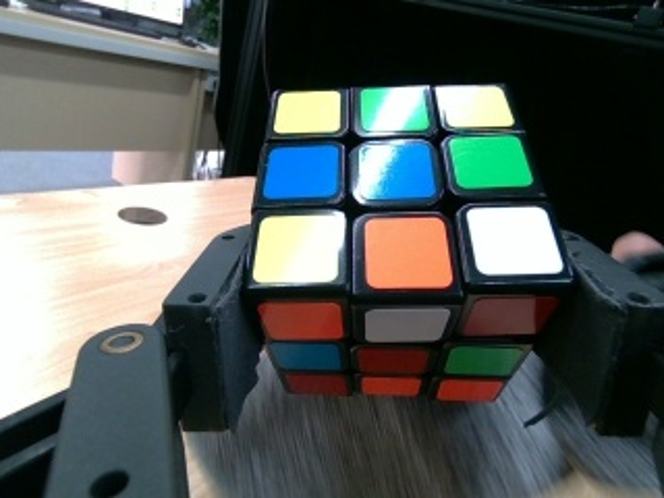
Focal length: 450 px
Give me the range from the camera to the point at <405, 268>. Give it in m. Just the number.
0.08
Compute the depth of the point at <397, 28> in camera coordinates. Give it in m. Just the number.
1.23
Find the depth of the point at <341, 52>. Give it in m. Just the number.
1.35
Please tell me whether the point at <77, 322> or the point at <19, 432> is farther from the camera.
point at <77, 322>
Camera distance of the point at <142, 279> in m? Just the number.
0.38
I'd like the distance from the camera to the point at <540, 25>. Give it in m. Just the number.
1.01
